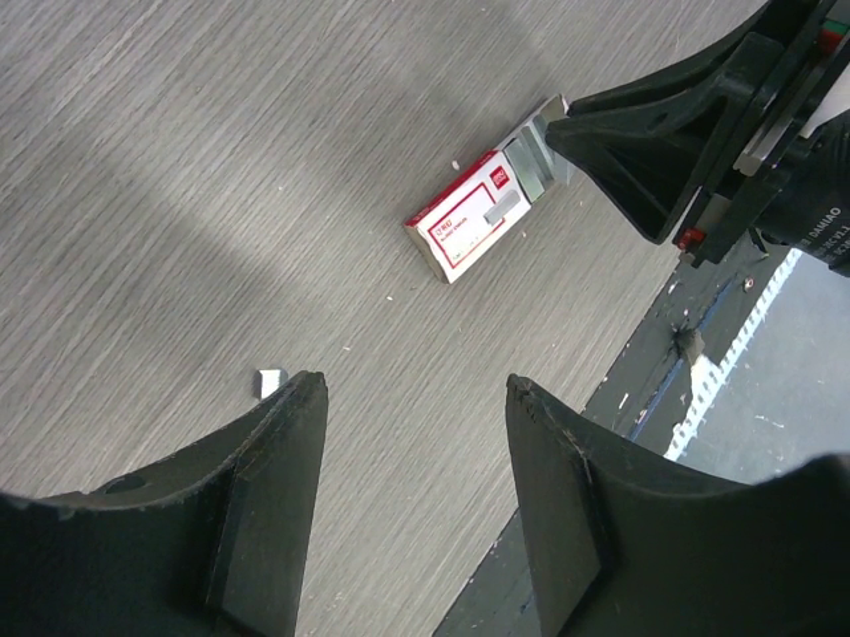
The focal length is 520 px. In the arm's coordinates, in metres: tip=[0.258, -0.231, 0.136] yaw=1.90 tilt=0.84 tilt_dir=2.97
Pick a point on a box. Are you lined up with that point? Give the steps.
Box: at (458, 226)
Where the gripper would land if lowered vertically: (298, 322)
Error right in the image ~ 0.082 m
Error up in the image ~ 0.046 m
Image right, in the arm's axes = (cos(yaw), sin(yaw)) = (cos(1.90), sin(1.90)) = (-0.323, 0.946)
Image up, in the arm's axes = (-sin(yaw), cos(yaw)) = (-0.946, -0.323)
Move = error right * image right + error up * image up = 0.082 * (-0.323, 0.946) + 0.046 * (-0.946, -0.323) = (-0.070, 0.063) m
New position = tip + move = (0.258, -0.231) + (-0.070, 0.063) = (0.188, -0.168) m
Distance to move = sqrt((-0.070)**2 + 0.063**2) = 0.094 m
Lined up (within 0.02 m)? 0.094 >= 0.02, so no
